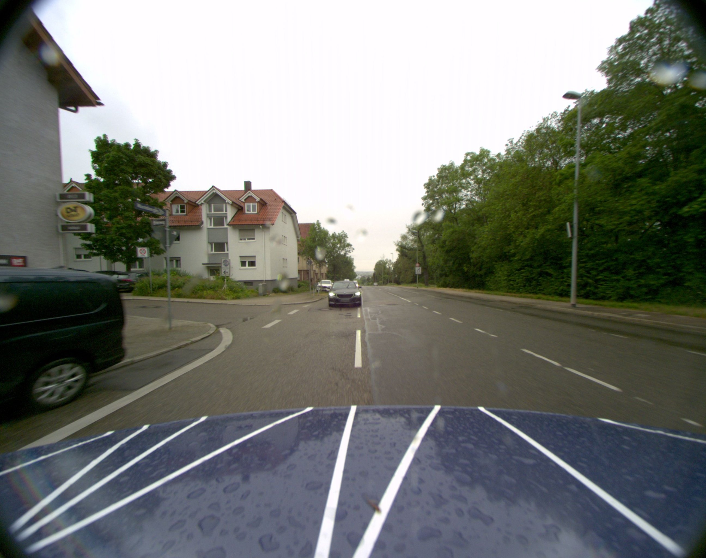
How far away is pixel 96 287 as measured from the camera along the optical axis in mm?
3779

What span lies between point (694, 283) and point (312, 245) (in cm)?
2415

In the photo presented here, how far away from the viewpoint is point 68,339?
10.9 feet

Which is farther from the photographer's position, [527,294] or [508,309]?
[527,294]

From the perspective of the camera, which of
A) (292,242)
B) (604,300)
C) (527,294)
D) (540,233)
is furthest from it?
(292,242)

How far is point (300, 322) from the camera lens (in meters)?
9.89

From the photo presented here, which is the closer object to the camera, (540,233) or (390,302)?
(390,302)

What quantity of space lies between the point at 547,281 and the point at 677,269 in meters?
7.09

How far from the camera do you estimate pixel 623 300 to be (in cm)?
1165

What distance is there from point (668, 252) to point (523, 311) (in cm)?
793

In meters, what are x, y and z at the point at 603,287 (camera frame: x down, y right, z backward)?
(0.28, 13.59, -13.54)

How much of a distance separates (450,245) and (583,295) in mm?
21000

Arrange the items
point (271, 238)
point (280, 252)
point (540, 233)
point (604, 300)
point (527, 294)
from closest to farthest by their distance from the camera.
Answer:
point (604, 300) < point (540, 233) < point (527, 294) < point (271, 238) < point (280, 252)

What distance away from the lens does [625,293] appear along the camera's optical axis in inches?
505

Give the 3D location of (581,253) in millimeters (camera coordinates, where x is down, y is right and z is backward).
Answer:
(-1624, 12997, -14153)

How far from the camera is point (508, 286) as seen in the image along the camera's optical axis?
2192 cm

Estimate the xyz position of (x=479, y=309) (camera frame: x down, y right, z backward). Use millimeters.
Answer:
(1162, 5191, -10296)

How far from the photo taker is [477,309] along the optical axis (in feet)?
33.9

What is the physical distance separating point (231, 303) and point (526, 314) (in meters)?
15.7

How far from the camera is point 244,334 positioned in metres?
8.04

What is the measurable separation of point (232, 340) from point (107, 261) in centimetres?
2723

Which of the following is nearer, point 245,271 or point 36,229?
point 36,229

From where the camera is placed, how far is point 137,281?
57.4ft
